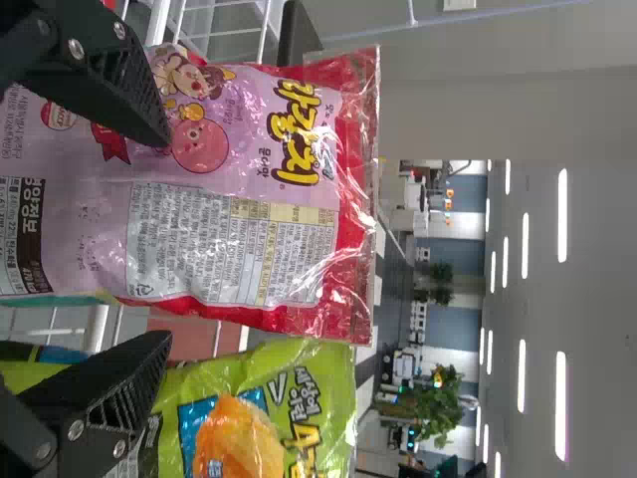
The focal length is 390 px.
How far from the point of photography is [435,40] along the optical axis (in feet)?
4.88

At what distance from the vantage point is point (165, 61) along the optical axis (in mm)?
185

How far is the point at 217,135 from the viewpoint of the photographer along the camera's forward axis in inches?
7.23

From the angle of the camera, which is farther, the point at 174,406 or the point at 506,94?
the point at 506,94

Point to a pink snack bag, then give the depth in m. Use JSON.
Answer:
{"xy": [234, 244], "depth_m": 0.188}

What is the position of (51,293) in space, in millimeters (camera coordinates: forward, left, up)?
(176, 123, -26)

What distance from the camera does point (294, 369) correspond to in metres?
0.21

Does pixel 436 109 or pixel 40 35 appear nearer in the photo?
pixel 40 35

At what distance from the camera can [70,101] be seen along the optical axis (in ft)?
0.39

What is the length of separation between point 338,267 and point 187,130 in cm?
10.2

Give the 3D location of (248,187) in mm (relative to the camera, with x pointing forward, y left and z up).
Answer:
(188, 36, 23)

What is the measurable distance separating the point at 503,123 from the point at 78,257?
187.8 centimetres

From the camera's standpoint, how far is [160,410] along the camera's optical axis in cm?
18.3

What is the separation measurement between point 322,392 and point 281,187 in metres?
0.11

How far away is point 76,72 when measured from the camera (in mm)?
102

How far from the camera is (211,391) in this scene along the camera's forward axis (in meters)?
0.19

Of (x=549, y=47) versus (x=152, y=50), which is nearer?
(x=152, y=50)

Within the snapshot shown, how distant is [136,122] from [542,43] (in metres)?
1.65
